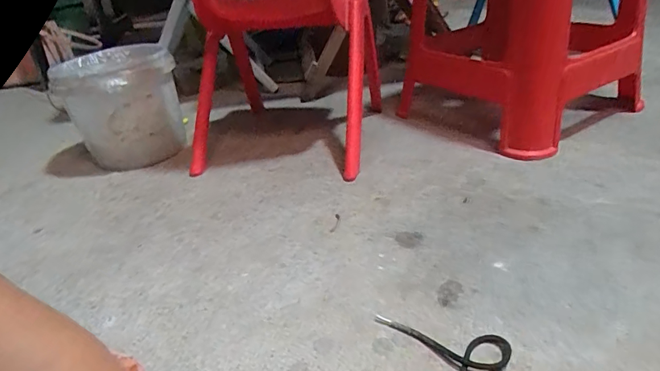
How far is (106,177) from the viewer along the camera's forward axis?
2.999ft

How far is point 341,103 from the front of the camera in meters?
1.164

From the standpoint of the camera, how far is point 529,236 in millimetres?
605

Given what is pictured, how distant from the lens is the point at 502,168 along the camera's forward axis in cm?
76.0

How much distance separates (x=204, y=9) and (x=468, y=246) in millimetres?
600

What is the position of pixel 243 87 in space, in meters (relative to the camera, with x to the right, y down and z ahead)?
(-0.217, -0.244, 1.118)

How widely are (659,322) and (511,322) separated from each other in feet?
0.484

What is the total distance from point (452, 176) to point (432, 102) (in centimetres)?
36.7

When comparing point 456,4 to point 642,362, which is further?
point 456,4

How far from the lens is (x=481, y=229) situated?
63.1 centimetres

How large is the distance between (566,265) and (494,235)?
0.098 metres

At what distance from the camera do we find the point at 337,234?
66.3cm

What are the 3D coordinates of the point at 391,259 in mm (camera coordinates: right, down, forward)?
(83, 100, 604)

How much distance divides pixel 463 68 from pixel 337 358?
24.18 inches

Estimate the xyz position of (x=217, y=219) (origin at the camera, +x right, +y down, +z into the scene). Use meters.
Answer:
(-0.184, 0.057, 0.733)

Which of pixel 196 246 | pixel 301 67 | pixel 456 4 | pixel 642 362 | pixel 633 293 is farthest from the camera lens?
pixel 456 4

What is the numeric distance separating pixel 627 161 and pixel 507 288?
0.378 meters

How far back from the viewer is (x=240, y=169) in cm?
85.8

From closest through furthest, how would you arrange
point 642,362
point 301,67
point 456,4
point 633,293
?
1. point 642,362
2. point 633,293
3. point 301,67
4. point 456,4

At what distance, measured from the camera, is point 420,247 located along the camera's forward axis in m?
0.618

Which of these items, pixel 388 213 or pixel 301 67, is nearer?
pixel 388 213

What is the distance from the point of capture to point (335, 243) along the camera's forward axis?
645mm
